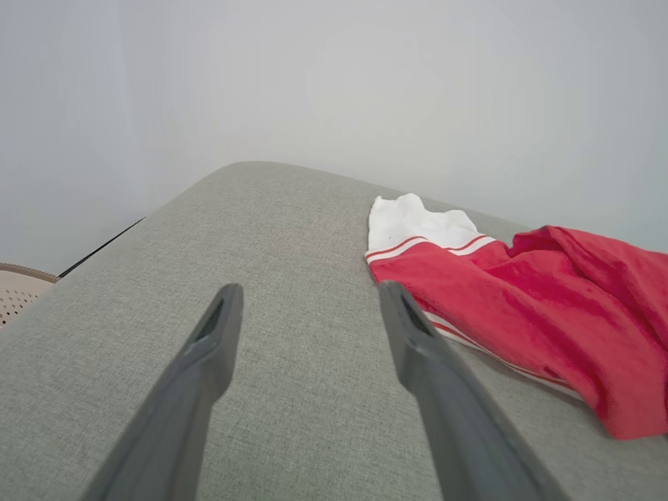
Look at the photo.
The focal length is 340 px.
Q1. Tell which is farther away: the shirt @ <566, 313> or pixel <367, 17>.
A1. Pixel <367, 17>

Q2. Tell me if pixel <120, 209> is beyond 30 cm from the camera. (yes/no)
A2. Yes

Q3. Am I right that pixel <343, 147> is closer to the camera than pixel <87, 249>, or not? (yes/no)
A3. Yes

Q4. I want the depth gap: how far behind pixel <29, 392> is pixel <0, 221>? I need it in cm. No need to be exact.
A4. 33 cm

